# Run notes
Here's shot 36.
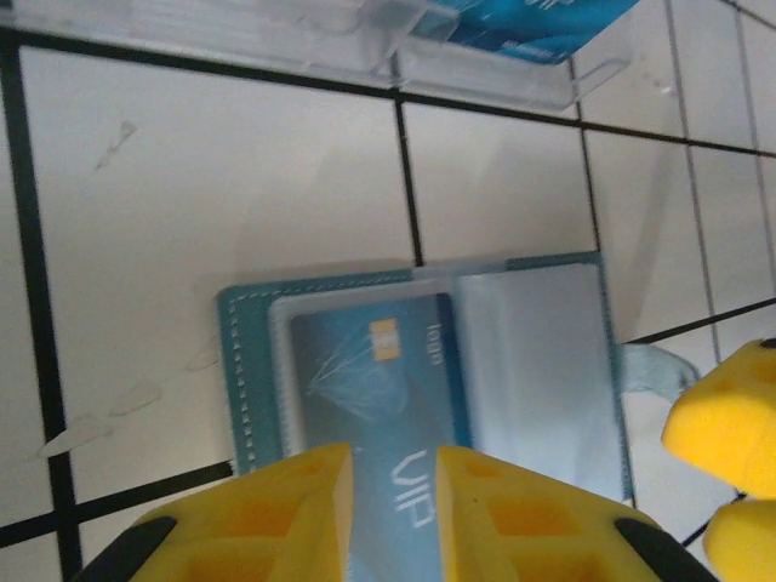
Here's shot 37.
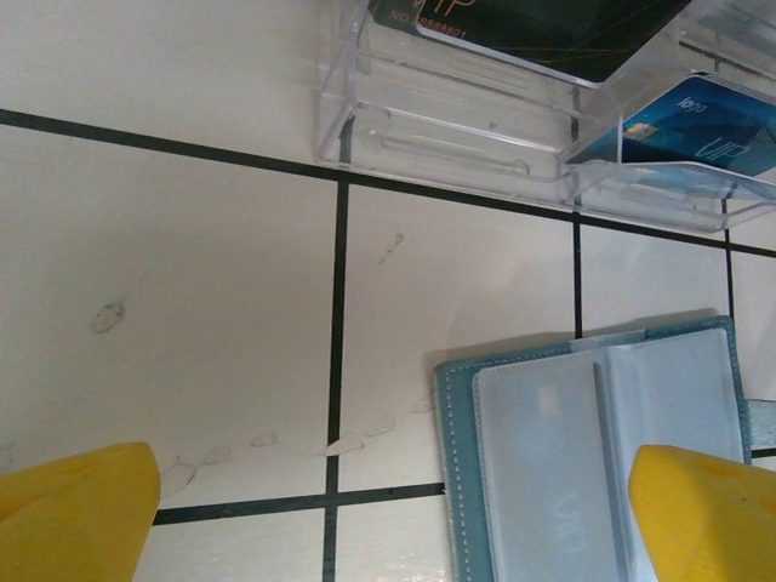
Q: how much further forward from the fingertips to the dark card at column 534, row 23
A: roughly 9.1 centimetres
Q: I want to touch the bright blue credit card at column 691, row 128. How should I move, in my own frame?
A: right by 10.6 centimetres, up by 5.0 centimetres and forward by 10.8 centimetres
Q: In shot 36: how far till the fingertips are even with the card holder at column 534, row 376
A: roughly 6.6 centimetres
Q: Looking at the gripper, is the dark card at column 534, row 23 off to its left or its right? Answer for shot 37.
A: right
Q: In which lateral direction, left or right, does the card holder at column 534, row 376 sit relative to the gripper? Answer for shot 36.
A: right
